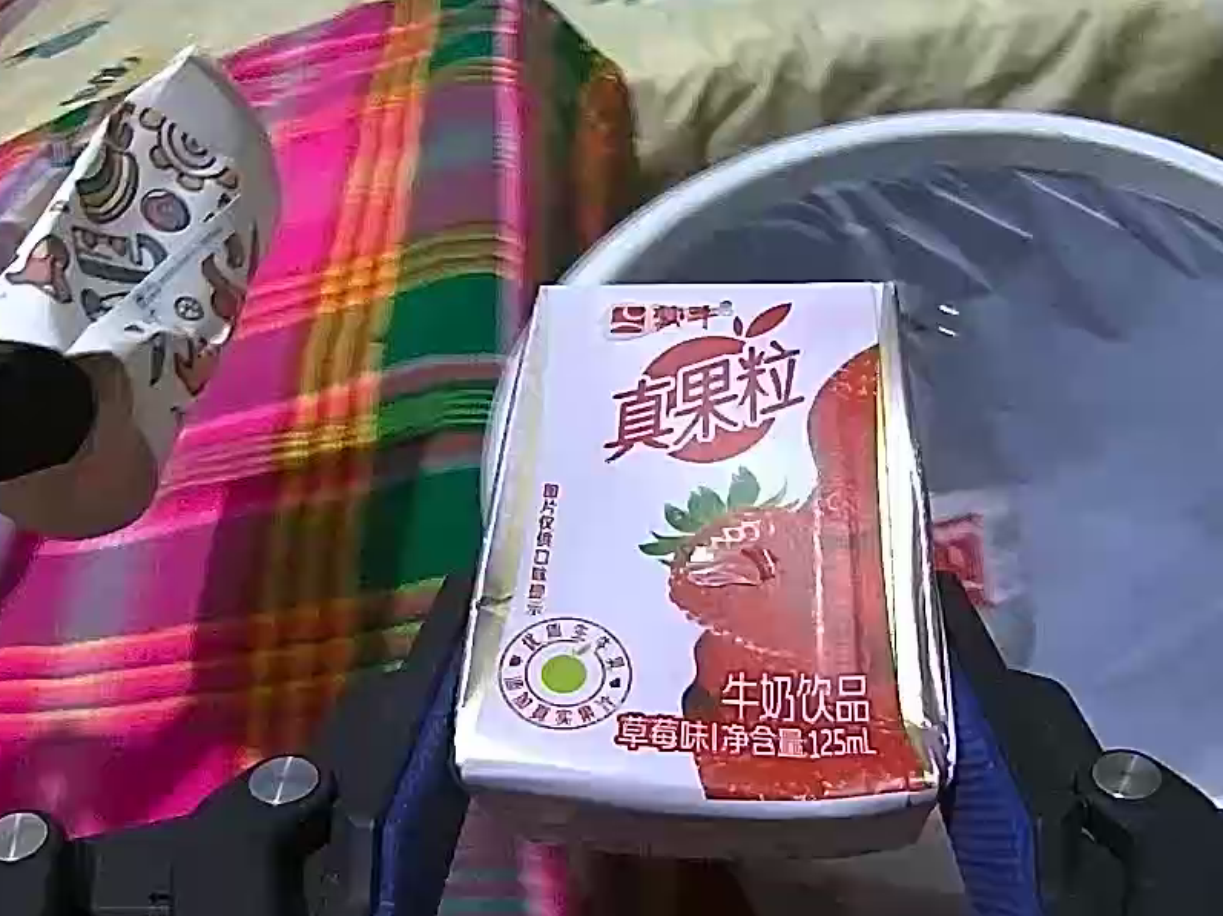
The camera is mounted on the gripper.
[INFO] straight-line distance the white trash bin at pixel (1203, 436) to the strawberry carton at pixel (709, 637): 0.23 m
[INFO] the strawberry carton width, estimated: 0.05 m
[INFO] greater camera distance (the white trash bin, the strawberry carton): the white trash bin
